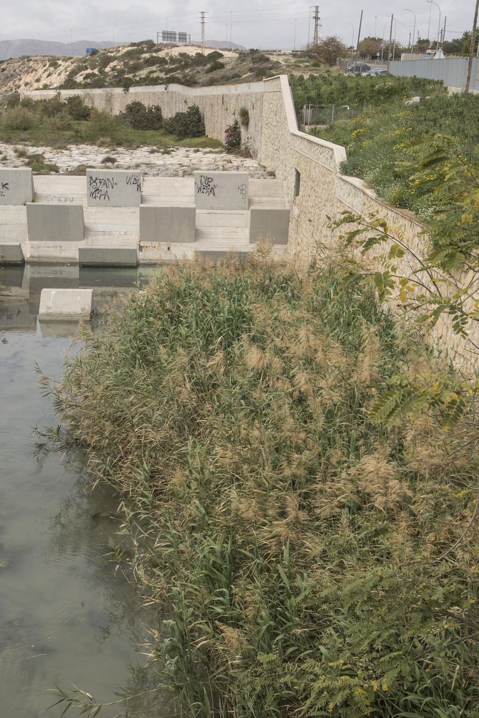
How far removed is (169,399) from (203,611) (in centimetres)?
305

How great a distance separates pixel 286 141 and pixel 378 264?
41.0ft

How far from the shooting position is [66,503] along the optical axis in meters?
8.04

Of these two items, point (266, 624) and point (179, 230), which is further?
point (179, 230)

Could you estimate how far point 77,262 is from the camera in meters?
19.6

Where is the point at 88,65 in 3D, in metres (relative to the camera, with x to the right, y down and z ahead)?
(-11.82, -23.00, 60.27)

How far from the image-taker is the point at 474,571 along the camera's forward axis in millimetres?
4560

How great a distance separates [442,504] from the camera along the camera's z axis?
5498mm

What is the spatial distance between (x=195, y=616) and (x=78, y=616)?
132cm

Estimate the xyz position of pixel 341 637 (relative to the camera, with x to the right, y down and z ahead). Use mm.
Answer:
(645, 1780, 5013)

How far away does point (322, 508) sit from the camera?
5.70 meters

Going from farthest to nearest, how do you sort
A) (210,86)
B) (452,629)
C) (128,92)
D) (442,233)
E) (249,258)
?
(128,92), (210,86), (249,258), (452,629), (442,233)

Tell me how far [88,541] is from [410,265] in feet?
17.1

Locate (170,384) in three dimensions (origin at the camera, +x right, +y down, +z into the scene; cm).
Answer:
(-73, 26, 821)

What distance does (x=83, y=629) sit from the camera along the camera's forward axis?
20.5 feet

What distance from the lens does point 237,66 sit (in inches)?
1770

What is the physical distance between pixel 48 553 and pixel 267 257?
5631 millimetres

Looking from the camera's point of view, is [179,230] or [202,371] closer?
[202,371]

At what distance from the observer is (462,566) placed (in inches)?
176

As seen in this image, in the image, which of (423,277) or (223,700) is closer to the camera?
(223,700)

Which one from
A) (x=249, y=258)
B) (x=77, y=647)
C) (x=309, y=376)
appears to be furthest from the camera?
(x=249, y=258)

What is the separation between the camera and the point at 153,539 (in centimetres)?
745

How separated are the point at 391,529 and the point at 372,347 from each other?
248 centimetres
